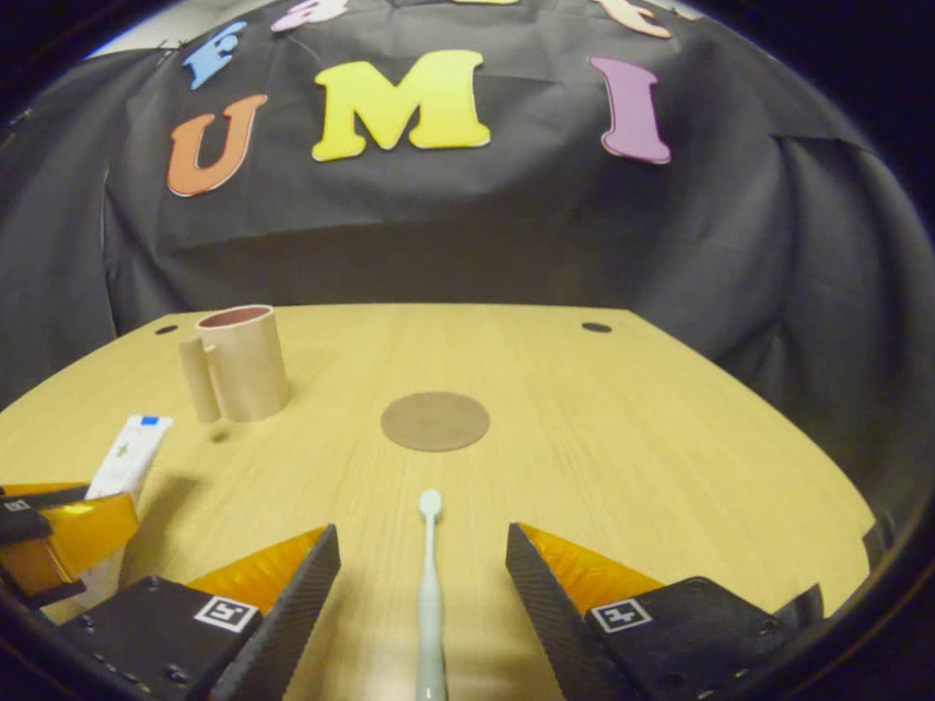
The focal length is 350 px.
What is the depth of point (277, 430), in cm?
29.2
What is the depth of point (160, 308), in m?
0.780
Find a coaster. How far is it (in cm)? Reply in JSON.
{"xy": [434, 421], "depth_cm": 30.3}
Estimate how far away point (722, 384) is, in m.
0.357
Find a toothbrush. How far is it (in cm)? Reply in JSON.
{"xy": [430, 618], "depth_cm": 13.1}
